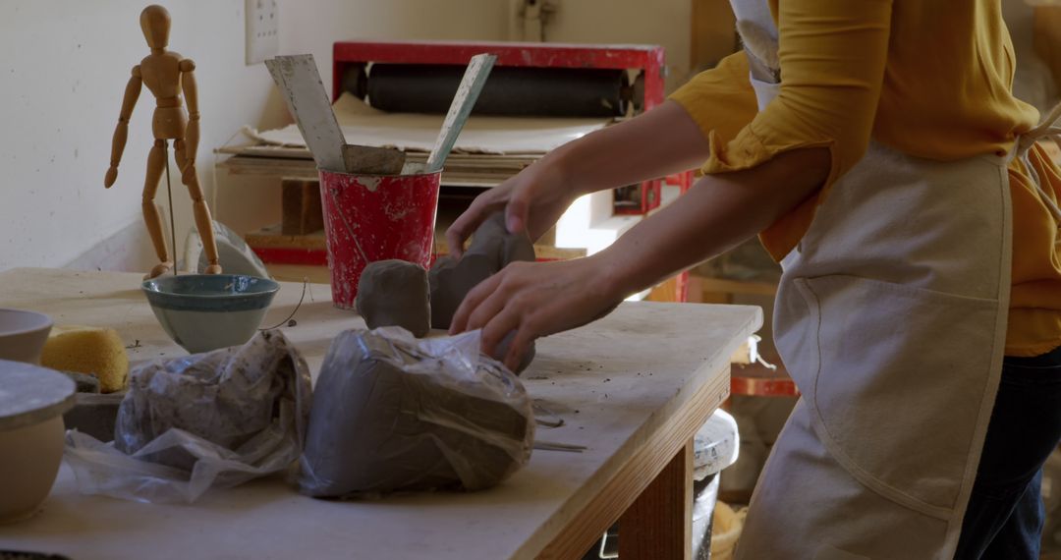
Given the lump of gray clay at 409,422 and the white ceramic bowl at 210,308, the farther one from the lens is the white ceramic bowl.
Given the black roller and the clay block wrapped in plastic at 201,424, the farther one from the lens is the black roller.
Given pixel 239,76 and the plaster-covered tool at 325,121, the farther one from the lens is pixel 239,76.
Given the paint-splattered can at 375,224 and pixel 561,471, the farther one from the lens is the paint-splattered can at 375,224.
Pixel 1015,334 has a depth from the camera of 6.3 feet.
Pixel 823,252 appears at a camera distance of 6.5 feet.
